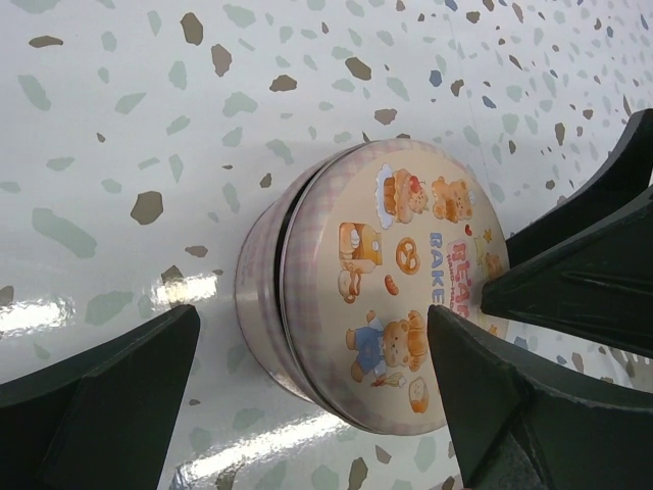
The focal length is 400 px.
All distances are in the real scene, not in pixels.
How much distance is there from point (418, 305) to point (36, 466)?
0.454 ft

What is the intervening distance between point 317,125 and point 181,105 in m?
0.08

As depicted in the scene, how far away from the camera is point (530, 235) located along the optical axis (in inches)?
9.02

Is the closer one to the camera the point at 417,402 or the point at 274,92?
the point at 417,402

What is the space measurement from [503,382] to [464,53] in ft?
1.06

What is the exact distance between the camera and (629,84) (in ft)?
1.47

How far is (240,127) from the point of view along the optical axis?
235mm

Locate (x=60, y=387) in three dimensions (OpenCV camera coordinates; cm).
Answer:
(-5.2, 2.6, 7.5)

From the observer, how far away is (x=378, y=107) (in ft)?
0.93

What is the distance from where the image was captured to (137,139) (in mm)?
208

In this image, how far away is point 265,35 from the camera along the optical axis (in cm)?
25.3

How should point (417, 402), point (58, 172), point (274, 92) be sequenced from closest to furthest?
point (417, 402) → point (58, 172) → point (274, 92)

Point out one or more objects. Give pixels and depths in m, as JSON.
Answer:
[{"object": "tin", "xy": [378, 276], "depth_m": 0.161}]

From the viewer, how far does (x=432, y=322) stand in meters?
0.14

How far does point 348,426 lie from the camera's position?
231mm

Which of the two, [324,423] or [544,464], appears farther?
[324,423]

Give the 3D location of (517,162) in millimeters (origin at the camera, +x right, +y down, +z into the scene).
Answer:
(158, -73, 339)

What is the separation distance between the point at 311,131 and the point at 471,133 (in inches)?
5.60
